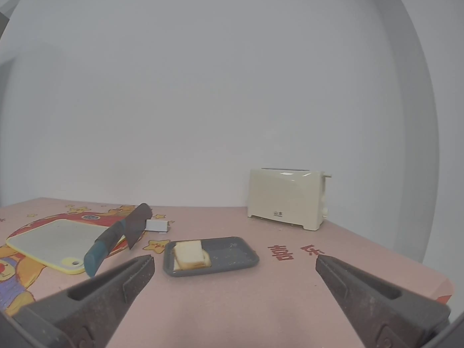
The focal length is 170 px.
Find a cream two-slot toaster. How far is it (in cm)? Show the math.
Location: (280, 194)
Edge pixels: (248, 195), (324, 201)
Size in the image = √((324 - 248)² + (201 - 195)²) = 76 px
Real size ≈ 22.5 cm
Distance from the camera = focal length · real size / size in the image = 170 · 22.5 / 76 = 50.3 cm
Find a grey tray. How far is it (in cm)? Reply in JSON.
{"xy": [231, 252], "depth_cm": 31.3}
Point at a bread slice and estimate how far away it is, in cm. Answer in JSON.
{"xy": [191, 256], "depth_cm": 25.9}
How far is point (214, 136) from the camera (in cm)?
65.4
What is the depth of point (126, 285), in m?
0.064
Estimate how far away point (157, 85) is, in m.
0.604
